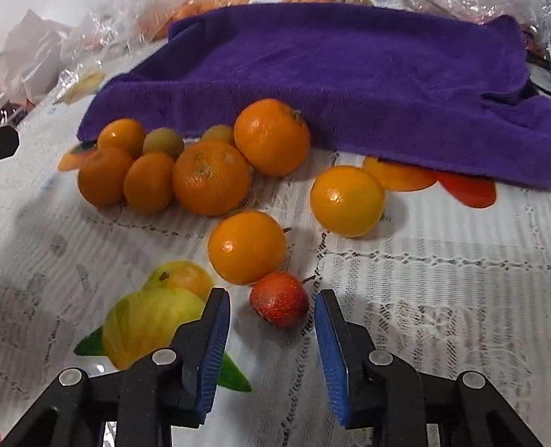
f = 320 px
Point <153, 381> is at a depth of 65 millimeters.
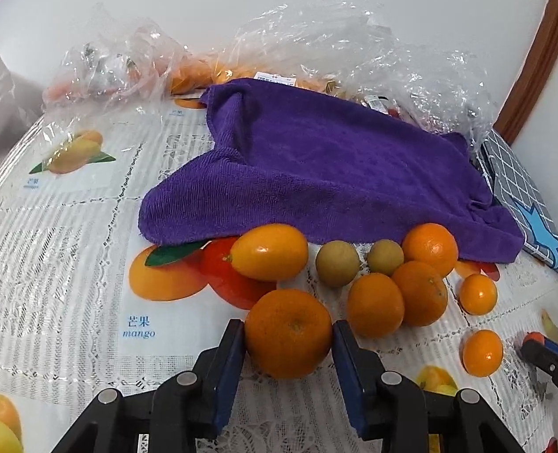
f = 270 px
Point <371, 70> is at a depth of 370 millimeters.
